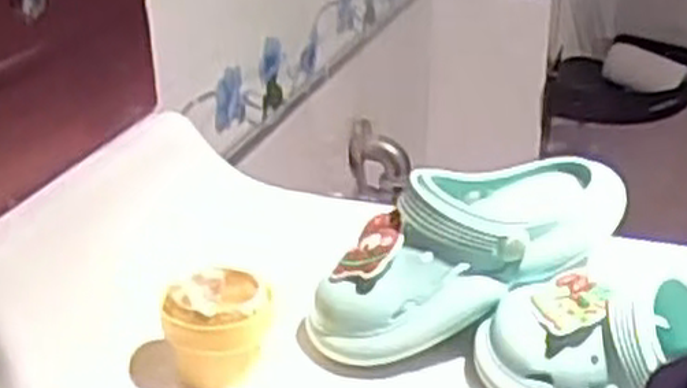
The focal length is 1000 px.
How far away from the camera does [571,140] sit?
1.794 metres

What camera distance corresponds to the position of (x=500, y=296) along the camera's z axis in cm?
56.3

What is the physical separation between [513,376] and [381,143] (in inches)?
29.29

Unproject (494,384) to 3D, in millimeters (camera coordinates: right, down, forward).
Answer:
(82, 104, 538)

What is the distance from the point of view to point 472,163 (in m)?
1.640

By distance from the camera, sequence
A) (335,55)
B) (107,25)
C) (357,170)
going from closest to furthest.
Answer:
1. (107,25)
2. (335,55)
3. (357,170)

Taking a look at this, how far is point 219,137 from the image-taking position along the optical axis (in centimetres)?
85.3

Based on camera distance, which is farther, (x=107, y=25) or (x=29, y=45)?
(x=107, y=25)

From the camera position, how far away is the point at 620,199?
1.926 ft

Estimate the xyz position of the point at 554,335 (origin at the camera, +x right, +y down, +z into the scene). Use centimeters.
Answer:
(11.1, 7.4, 51.8)

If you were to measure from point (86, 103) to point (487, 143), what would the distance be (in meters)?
1.097

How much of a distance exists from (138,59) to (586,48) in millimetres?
1287

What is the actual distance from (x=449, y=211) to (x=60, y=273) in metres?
0.208

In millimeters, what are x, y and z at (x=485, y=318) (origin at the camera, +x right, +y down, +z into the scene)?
(81, 71, 567)

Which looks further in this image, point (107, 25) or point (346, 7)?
point (346, 7)

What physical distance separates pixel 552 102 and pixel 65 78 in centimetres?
114.3

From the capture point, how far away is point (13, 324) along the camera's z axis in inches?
20.35

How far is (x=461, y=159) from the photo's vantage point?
163.1 cm

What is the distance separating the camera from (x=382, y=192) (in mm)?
1280

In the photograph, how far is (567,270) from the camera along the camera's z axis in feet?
1.840

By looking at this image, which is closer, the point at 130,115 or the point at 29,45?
the point at 29,45

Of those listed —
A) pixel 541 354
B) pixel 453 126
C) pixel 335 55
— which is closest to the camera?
pixel 541 354

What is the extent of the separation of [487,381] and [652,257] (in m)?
0.148
